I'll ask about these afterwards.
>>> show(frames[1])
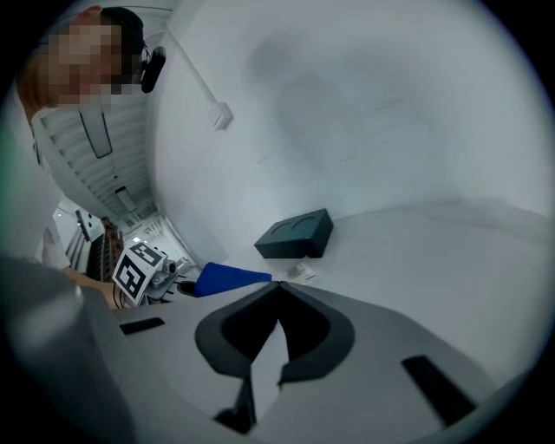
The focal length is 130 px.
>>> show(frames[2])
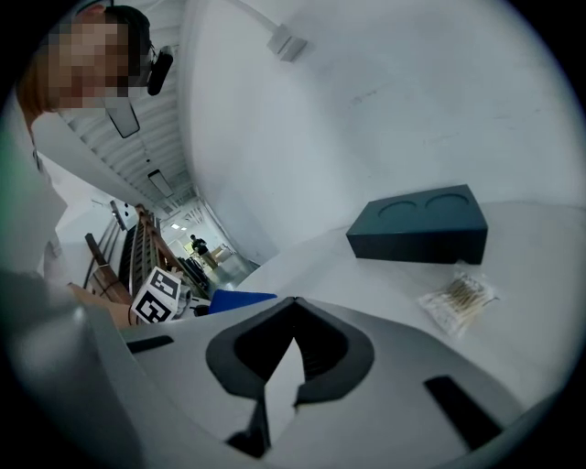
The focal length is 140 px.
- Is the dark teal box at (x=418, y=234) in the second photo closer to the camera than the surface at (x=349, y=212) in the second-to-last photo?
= Yes
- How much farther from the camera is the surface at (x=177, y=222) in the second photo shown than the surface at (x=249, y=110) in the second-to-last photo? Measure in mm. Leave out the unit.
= 3150
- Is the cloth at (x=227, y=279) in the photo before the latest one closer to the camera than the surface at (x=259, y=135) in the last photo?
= Yes
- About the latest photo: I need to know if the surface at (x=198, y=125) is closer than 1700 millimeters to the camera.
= Yes
